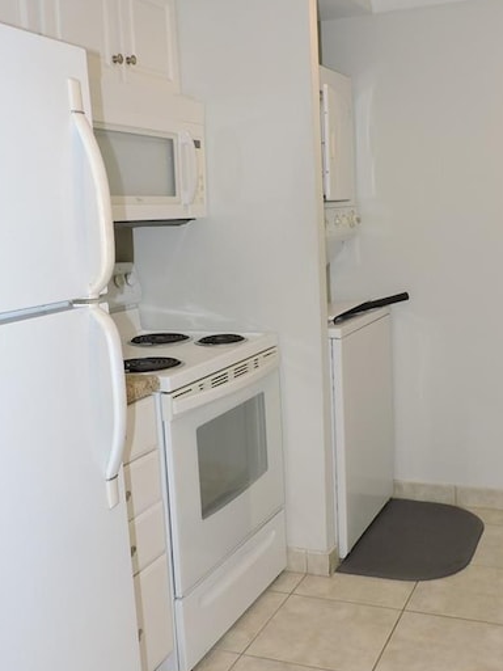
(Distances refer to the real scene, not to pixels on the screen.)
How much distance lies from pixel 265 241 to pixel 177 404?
86cm

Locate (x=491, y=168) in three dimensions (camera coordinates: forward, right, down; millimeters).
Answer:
(3247, 1022, -709)

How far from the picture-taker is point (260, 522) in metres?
2.77

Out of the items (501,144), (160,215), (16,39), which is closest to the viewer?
(16,39)

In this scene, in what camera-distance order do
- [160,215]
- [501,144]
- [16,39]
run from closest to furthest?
[16,39] < [160,215] < [501,144]

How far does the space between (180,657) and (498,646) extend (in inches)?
39.3

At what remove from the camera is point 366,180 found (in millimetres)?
3481

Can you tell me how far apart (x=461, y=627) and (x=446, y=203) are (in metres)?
1.75

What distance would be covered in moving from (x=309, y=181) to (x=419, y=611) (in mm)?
1552

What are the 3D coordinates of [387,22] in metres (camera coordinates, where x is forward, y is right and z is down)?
(3.33, 0.59, -1.35)

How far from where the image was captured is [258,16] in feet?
8.95

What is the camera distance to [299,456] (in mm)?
2941

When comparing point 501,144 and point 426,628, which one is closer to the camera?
point 426,628

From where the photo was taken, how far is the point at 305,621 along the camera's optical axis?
2637mm

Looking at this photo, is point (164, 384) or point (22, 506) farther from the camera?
point (164, 384)

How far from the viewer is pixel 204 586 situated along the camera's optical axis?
2.42 m

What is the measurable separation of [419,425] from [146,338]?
1420mm

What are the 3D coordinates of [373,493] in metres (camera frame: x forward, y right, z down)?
(3.35, 0.54, 0.69)

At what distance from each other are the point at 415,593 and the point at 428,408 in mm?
995

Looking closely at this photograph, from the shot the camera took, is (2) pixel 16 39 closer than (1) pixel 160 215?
Yes

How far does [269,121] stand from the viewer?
2784 mm

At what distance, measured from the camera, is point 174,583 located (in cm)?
229

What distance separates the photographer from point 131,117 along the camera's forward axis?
97.8 inches
